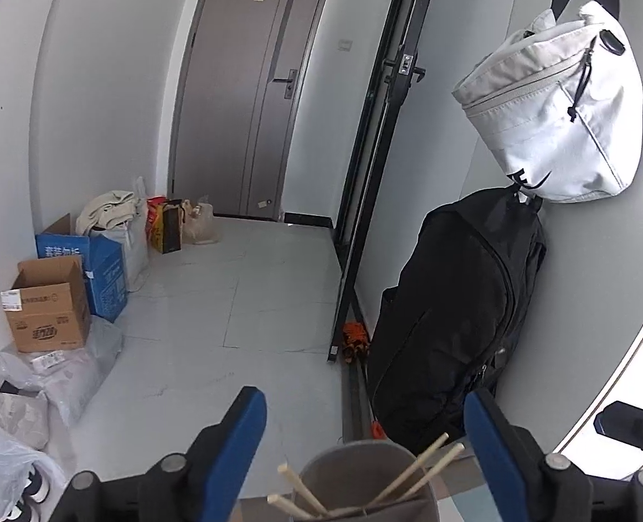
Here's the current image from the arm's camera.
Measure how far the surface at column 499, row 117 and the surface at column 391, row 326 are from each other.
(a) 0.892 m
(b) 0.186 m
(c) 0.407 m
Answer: c
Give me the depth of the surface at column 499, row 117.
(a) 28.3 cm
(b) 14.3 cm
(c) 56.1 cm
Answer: a
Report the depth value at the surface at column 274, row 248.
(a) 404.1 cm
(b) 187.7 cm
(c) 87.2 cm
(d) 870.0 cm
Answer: b
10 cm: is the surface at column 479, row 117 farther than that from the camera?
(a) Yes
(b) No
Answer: a
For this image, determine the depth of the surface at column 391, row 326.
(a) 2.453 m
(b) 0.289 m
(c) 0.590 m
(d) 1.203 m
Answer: c
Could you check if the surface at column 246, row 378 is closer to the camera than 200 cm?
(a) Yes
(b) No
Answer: a
